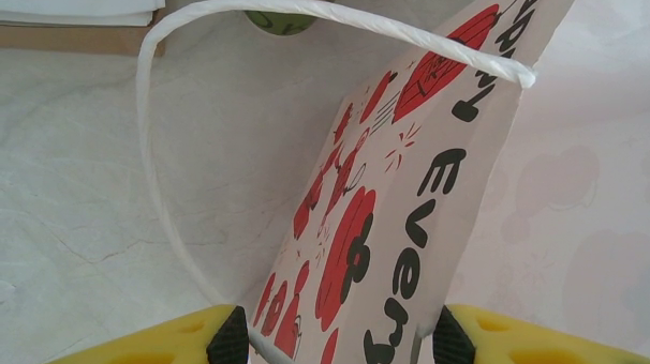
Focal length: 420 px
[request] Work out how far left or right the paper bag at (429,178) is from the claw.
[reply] right by 25 millimetres
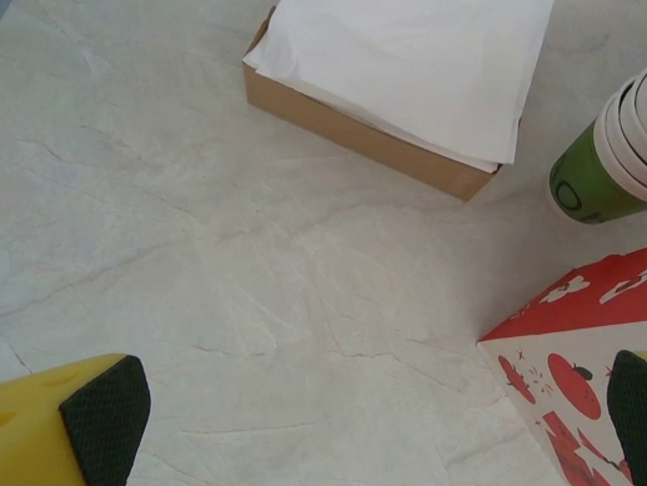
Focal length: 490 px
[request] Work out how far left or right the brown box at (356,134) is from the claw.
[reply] left by 13 millimetres
